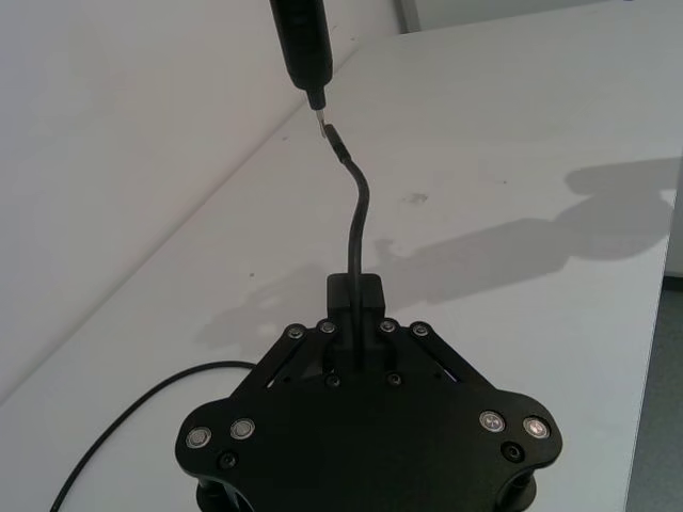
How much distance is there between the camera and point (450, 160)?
1.455 ft

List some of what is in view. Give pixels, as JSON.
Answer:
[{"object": "raised plug", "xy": [336, 140]}]

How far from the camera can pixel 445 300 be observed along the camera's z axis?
322 mm

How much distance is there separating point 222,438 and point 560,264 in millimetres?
287

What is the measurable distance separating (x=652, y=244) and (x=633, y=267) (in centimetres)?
2.6

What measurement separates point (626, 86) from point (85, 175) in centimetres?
57.2

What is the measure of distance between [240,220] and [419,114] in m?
0.260

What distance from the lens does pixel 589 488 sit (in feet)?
0.696

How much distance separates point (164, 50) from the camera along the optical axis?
0.479 meters

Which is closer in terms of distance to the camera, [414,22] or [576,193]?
[576,193]

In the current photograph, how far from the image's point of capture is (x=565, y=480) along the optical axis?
0.217m

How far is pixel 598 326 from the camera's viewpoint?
0.268 metres

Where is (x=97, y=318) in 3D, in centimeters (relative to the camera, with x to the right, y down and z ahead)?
(-26.7, 6.3, 45.7)

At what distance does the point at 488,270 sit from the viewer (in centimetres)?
32.8

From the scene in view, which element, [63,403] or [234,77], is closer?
[63,403]

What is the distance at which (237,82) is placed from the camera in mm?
571

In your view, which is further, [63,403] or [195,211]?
[195,211]

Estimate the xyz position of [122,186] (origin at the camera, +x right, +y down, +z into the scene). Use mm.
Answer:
(-248, -84, 472)
